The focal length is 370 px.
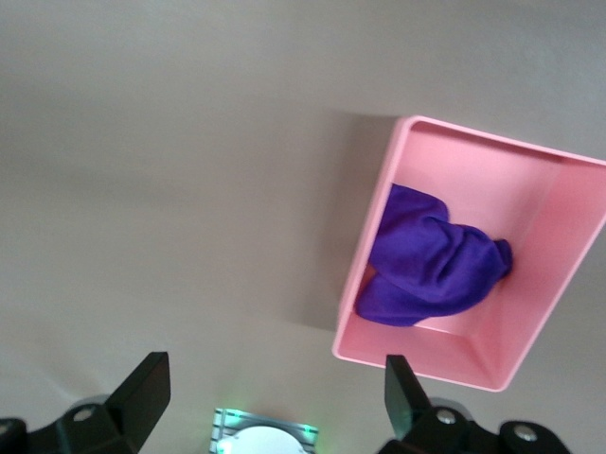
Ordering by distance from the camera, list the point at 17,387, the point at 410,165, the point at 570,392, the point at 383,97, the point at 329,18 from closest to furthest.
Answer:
the point at 329,18, the point at 383,97, the point at 410,165, the point at 570,392, the point at 17,387

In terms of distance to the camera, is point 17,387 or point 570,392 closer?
point 570,392

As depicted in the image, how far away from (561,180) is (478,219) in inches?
4.35

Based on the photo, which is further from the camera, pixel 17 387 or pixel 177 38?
pixel 17 387

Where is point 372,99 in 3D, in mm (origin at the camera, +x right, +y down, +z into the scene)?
(85, -162, 460)

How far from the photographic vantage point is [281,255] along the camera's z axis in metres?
0.554

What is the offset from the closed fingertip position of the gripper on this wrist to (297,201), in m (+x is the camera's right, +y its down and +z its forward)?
(0.000, -0.097, 0.355)

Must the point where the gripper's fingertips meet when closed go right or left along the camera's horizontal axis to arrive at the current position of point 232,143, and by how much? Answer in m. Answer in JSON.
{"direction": "left", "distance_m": 0.087}

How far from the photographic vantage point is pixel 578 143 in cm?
46.4

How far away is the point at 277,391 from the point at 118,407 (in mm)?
602

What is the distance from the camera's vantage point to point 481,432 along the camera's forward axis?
105mm

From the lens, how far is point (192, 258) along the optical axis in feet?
1.856

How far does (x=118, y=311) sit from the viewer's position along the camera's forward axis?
2.020ft

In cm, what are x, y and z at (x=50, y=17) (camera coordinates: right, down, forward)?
(-31.2, -25.9, 44.5)

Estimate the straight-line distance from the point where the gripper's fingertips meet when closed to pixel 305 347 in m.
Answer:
0.479

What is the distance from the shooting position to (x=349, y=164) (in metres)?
0.494

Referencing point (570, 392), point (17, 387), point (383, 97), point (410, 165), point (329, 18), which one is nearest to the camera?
point (329, 18)

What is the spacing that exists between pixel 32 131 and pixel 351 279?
1.599 feet

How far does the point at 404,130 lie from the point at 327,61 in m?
0.145

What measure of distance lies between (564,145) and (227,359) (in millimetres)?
606

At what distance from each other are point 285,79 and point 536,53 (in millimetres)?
299

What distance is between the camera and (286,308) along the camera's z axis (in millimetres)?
593

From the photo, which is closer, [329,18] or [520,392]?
[329,18]

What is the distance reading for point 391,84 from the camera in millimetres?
452

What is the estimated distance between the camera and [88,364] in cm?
66.9

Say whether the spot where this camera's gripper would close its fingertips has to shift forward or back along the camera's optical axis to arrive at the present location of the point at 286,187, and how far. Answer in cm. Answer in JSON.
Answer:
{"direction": "forward", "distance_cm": 34.8}

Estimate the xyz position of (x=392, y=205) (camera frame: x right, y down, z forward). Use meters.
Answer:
(0.118, -0.031, 0.496)
